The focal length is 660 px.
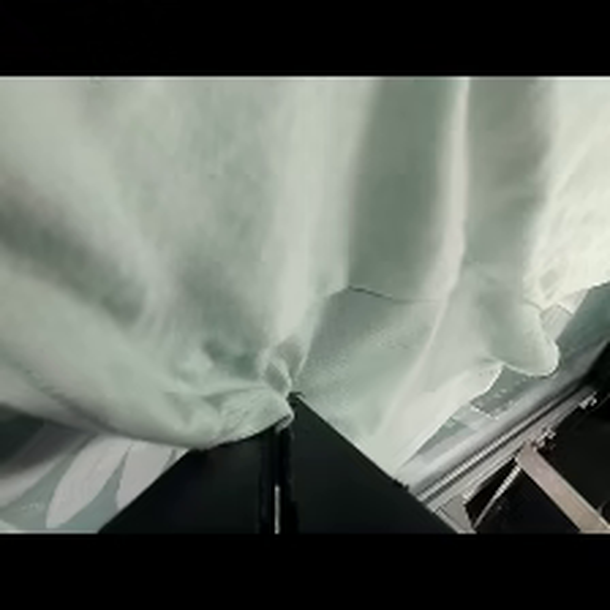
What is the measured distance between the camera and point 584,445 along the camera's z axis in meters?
0.622

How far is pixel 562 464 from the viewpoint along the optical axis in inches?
23.72

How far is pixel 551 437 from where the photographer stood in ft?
2.006
